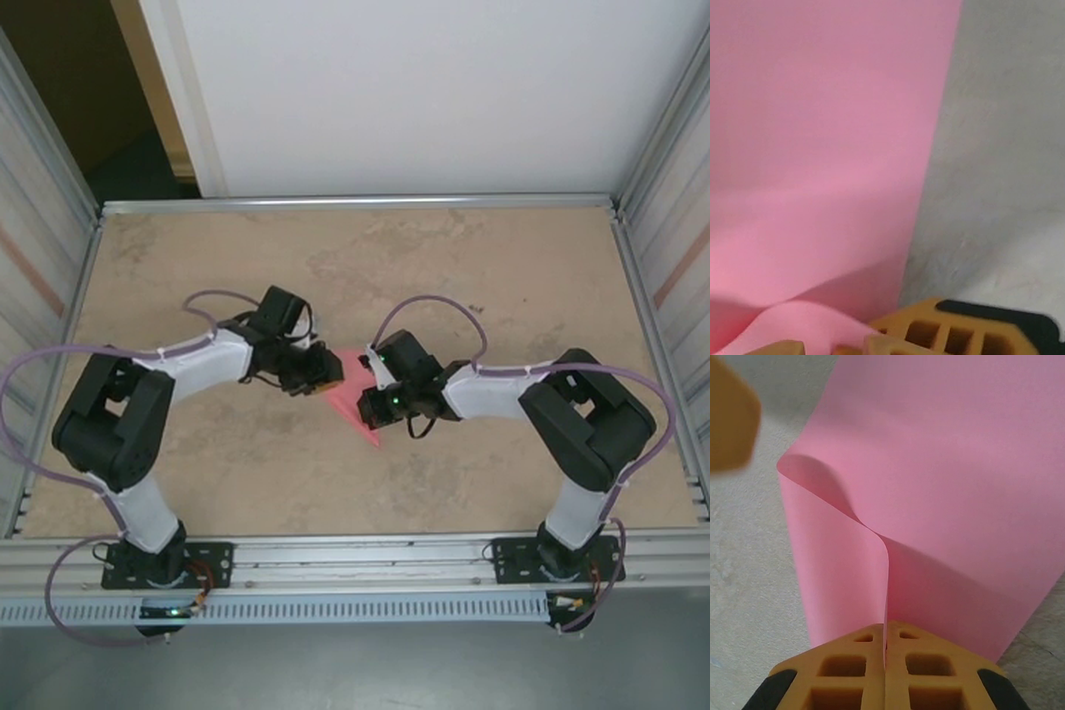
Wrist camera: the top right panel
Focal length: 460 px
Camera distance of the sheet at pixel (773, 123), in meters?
0.116 m from the camera.
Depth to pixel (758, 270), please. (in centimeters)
Approximately 12.5 cm.
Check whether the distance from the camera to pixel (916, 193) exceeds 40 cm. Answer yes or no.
no
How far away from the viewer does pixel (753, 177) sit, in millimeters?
Close to 115 mm.
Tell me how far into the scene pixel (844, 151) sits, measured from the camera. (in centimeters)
It's 13.6 cm away.
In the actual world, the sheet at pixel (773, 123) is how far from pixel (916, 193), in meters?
I'd say 0.069 m.
